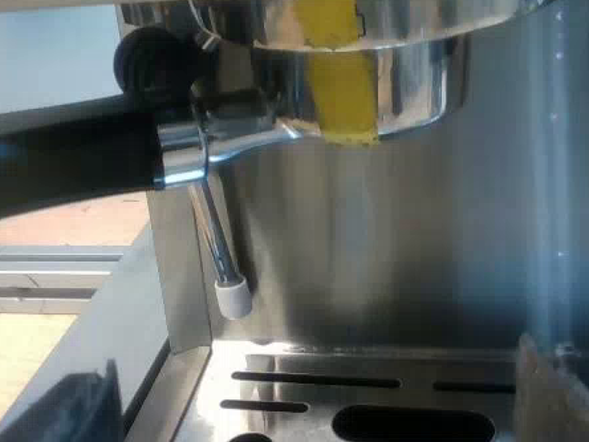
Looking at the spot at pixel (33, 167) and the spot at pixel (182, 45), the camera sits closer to the spot at pixel (33, 167).
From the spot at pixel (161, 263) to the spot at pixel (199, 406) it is 6.2cm.
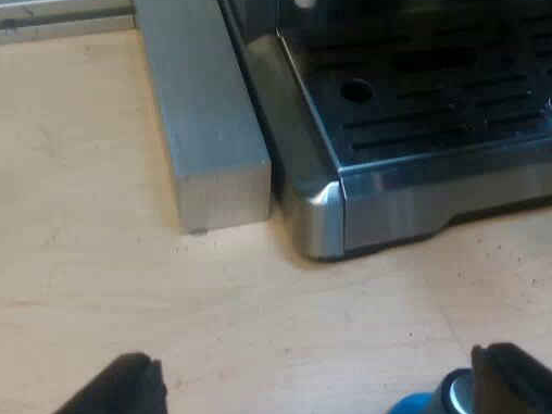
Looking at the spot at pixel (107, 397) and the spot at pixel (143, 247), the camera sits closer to the spot at pixel (107, 397).
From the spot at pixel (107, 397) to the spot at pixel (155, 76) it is 31.1cm.
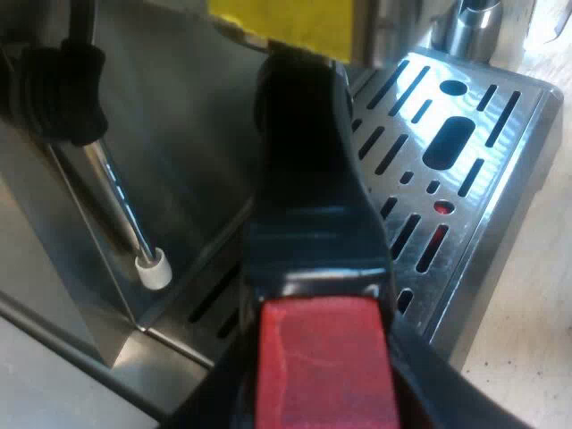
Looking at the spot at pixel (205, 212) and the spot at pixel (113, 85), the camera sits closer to the spot at pixel (113, 85).
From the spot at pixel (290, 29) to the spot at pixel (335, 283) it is 4.1cm.
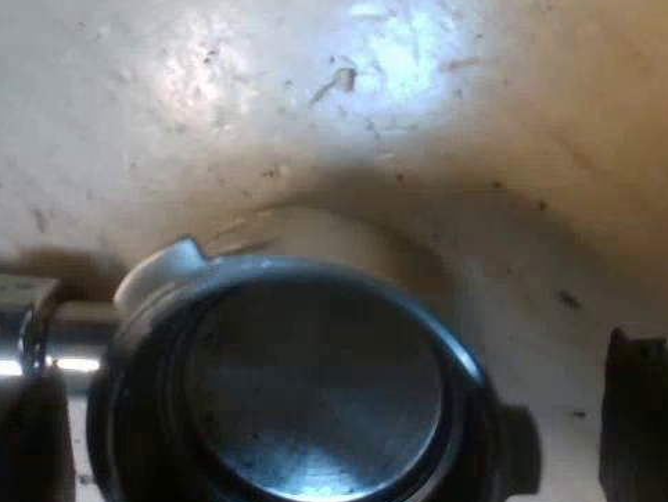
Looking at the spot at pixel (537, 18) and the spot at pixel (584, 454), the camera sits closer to the spot at pixel (537, 18).
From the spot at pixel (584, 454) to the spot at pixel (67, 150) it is 10.8cm.
